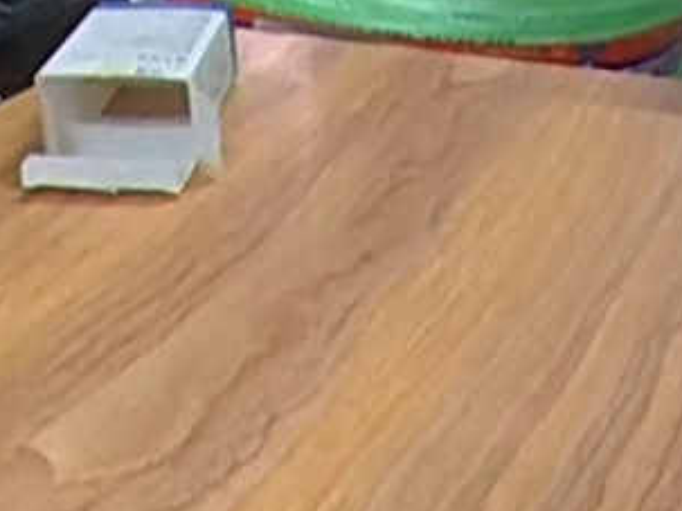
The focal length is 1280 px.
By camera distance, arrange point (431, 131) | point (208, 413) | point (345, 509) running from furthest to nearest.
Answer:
1. point (431, 131)
2. point (208, 413)
3. point (345, 509)

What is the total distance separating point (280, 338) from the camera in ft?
1.759

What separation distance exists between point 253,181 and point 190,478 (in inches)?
9.94

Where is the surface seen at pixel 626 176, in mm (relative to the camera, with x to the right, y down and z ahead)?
(152, -42, 672)

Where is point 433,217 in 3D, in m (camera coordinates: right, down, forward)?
(0.045, -0.019, 0.620)

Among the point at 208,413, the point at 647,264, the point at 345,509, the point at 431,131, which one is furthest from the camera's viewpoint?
the point at 431,131

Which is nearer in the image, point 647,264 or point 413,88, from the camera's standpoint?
point 647,264

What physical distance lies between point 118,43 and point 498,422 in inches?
14.32

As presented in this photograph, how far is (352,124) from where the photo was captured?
74.0 cm

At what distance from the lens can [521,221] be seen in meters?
0.624

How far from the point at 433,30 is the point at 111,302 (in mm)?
494

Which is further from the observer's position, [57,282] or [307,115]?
[307,115]

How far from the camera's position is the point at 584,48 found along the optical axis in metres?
1.021

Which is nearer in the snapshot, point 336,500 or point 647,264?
point 336,500

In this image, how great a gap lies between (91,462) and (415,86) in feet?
1.316

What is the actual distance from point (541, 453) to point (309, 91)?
15.18 inches

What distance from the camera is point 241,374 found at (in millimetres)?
506

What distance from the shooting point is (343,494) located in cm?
44.0

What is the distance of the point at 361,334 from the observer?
20.85 inches

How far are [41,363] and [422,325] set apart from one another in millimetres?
156

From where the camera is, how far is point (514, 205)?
63.8cm

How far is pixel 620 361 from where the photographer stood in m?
0.510

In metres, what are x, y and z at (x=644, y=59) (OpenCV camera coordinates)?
(0.250, -0.161, 1.039)
